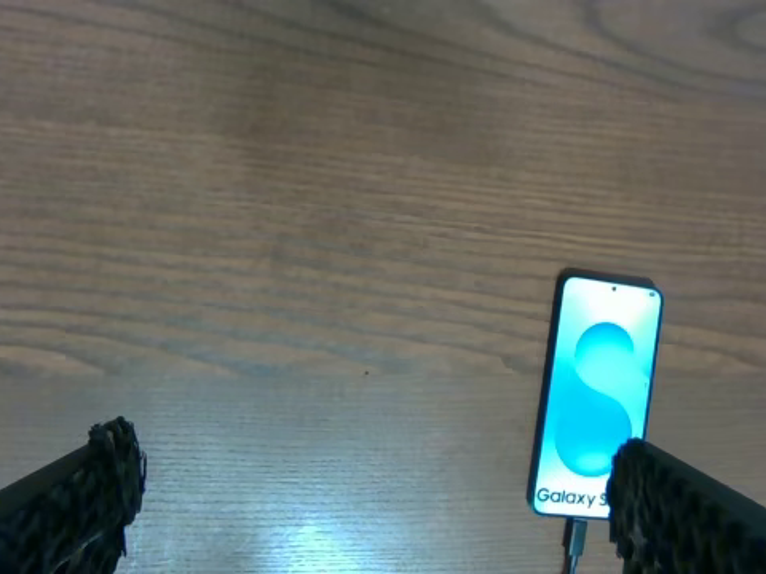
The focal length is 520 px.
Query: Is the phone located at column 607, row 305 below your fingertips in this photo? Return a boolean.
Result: False
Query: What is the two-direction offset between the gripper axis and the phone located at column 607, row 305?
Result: 0.153 m to the right, 0.089 m down
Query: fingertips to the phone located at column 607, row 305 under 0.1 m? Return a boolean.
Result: False
